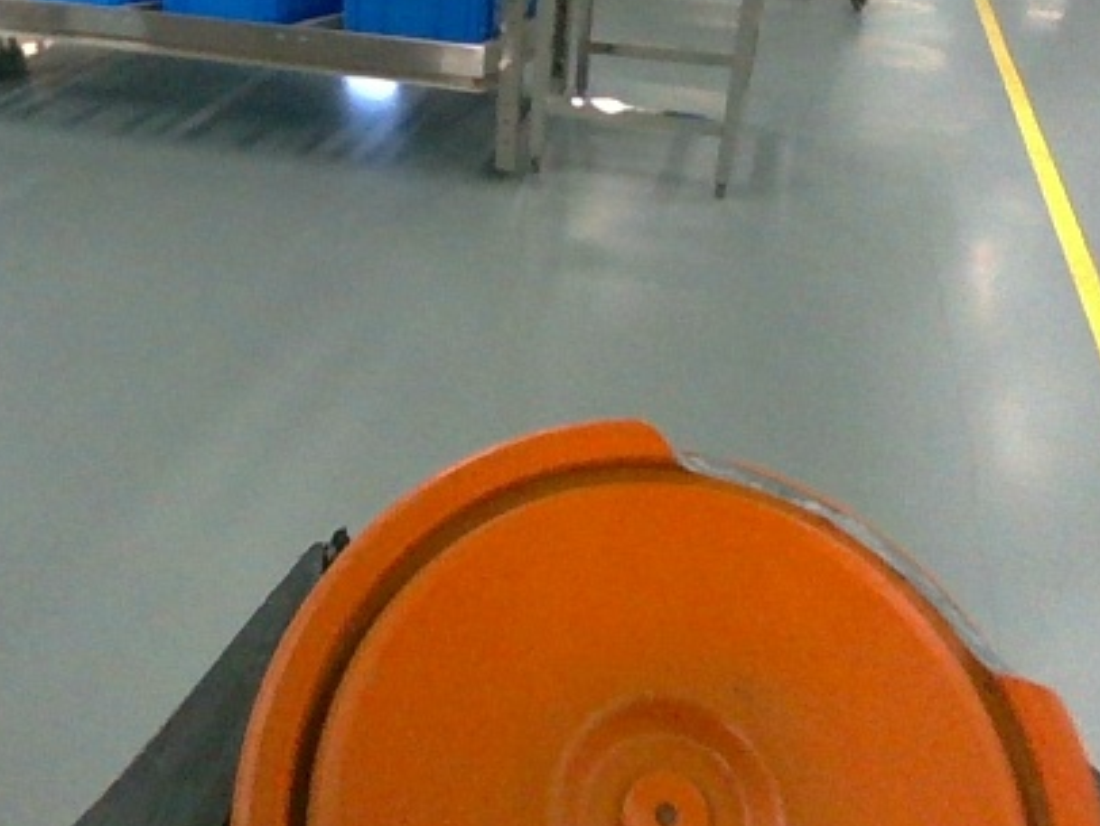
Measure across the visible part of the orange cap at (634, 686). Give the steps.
True span: about 5.1 cm
Edges: (261, 686), (1041, 686)
Span in pixels = 1041 - 261 = 780 px
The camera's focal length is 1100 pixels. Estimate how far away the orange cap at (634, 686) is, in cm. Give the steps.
Depth = focal length * true span / span in pixels = 1100 * 5.1 / 780 = 7.2 cm
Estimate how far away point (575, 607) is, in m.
0.07
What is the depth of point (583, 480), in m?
0.07
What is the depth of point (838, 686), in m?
0.07
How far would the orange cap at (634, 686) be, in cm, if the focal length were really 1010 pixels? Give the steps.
Depth = focal length * true span / span in pixels = 1010 * 5.1 / 780 = 6.6 cm
